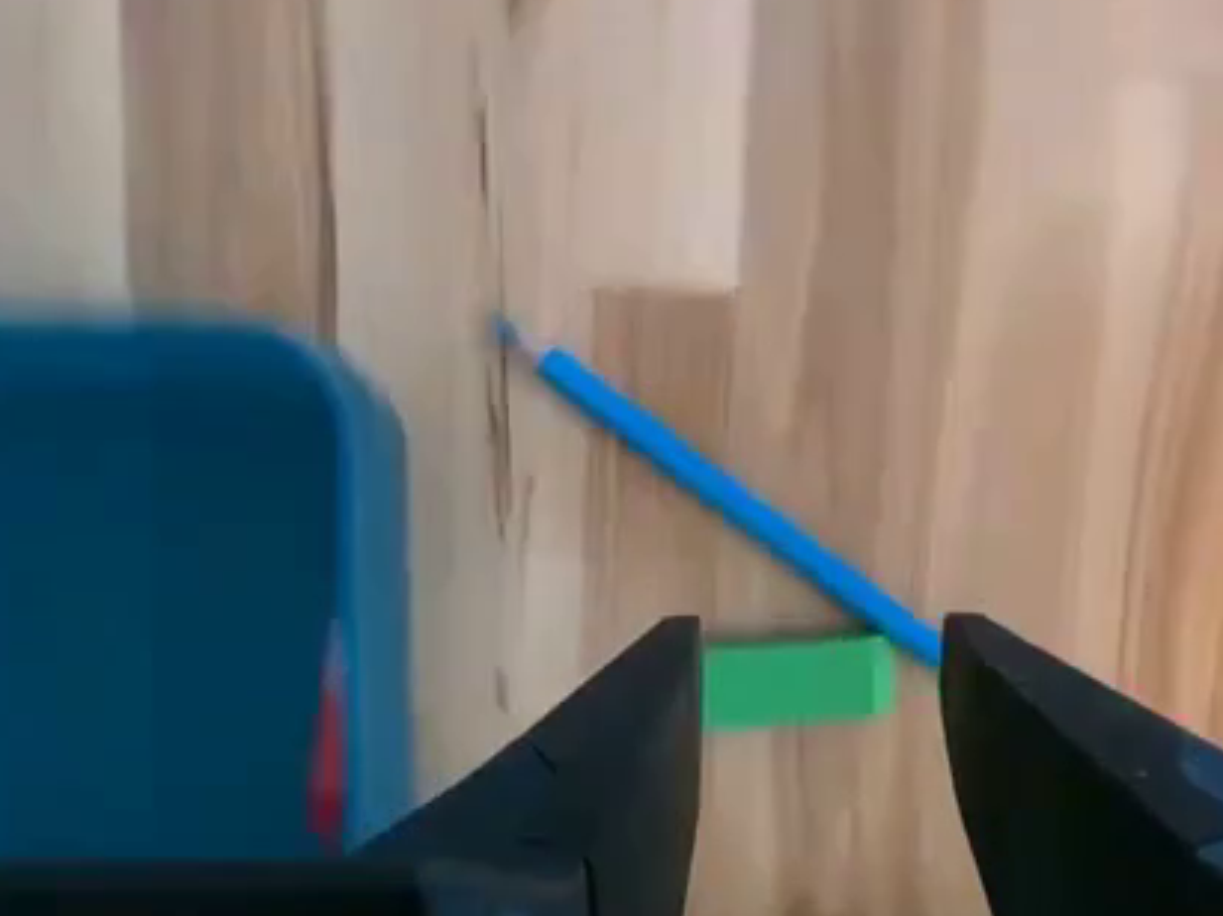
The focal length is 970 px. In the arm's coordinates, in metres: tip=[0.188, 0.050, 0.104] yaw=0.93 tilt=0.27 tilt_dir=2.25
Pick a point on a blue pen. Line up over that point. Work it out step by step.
Blue pen: at (724, 504)
Where the gripper would land: (754, 519)
Offset right in the picture ≈ -0.007 m
Offset up in the picture ≈ 0.004 m
Picture right, in the arm's axes = (cos(yaw), sin(yaw)) = (cos(0.93), sin(0.93)) = (0.598, 0.802)
Picture up, in the arm's axes = (-sin(yaw), cos(yaw)) = (-0.802, 0.598)
Move = offset right · picture right + offset up · picture up = -0.007 · (0.598, 0.802) + 0.004 · (-0.802, 0.598) = (-0.007, -0.003) m
Target = tip + move = (0.188, 0.050) + (-0.007, -0.003) = (0.181, 0.047) m
Distance to move = √((-0.007)² + (-0.003)²) = 0.008 m
Lined up already (within 0.02 m)? 0.008 < 0.02, so yes
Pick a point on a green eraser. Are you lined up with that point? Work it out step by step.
Green eraser: at (798, 679)
Where the gripper would land: (754, 519)
Offset right in the picture ≈ 0.011 m
Offset up in the picture ≈ -0.039 m
Picture right, in the arm's axes = (cos(yaw), sin(yaw)) = (cos(0.93), sin(0.93)) = (0.598, 0.802)
Picture up, in the arm's axes = (-sin(yaw), cos(yaw)) = (-0.802, 0.598)
Move = offset right · picture right + offset up · picture up = 0.011 · (0.598, 0.802) + (-0.039) · (-0.802, 0.598) = (0.038, -0.014) m
Target = tip + move = (0.188, 0.050) + (0.038, -0.014) = (0.226, 0.036) m
Distance to move = √(0.038² + (-0.014)²) = 0.040 m
Lined up (within 0.02 m)? 0.040 ≥ 0.02, so no
